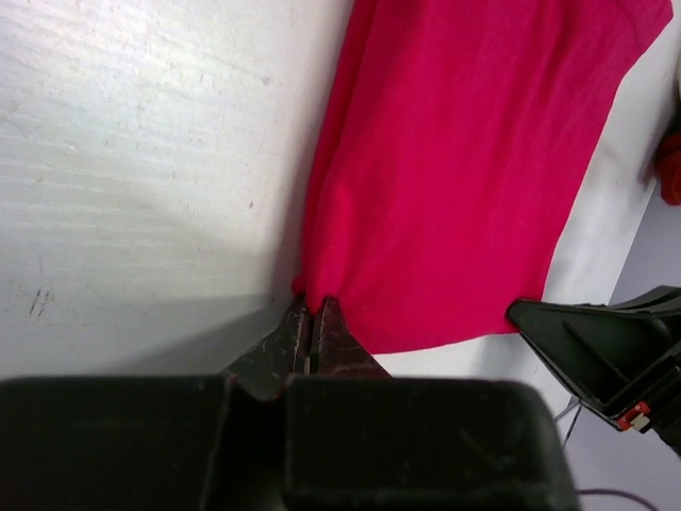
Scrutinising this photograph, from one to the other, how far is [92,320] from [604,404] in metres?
0.282

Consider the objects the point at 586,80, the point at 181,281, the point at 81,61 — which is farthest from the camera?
the point at 586,80

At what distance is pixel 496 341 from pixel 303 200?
227mm

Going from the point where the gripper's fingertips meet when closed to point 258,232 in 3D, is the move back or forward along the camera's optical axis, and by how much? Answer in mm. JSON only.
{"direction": "back", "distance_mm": 21}

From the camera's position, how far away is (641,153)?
1.399 ft

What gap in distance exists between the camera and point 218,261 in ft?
0.401

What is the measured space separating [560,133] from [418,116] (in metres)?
0.138

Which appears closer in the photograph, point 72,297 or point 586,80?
point 72,297

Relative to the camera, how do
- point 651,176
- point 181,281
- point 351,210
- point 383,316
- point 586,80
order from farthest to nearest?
point 651,176 > point 586,80 > point 383,316 > point 351,210 > point 181,281

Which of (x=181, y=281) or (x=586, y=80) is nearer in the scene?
(x=181, y=281)

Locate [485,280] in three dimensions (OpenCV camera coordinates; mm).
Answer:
(87, 12, 238)

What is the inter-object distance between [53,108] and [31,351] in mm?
55

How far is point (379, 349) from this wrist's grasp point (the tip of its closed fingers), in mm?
48

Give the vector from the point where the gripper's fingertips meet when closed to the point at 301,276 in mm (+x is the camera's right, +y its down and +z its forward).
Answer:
(-5, -11, -5)

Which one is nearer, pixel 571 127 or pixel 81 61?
pixel 81 61

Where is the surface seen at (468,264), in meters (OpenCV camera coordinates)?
(0.071, 0.003, 0.216)

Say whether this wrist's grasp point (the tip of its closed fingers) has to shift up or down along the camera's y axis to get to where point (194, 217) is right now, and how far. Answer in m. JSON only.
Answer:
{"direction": "up", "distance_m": 0.028}

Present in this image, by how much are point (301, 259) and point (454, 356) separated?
0.159 m

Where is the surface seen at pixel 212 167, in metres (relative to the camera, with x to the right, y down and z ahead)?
(-0.032, -0.025, 0.111)

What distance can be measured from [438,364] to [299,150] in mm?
171

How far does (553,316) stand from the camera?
10.73 inches

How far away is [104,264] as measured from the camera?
100mm

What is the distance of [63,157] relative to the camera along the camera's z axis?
88 mm

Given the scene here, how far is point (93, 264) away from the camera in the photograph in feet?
0.323

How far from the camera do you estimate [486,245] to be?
0.733 ft

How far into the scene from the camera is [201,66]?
10.1cm

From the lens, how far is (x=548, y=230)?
27.0 centimetres
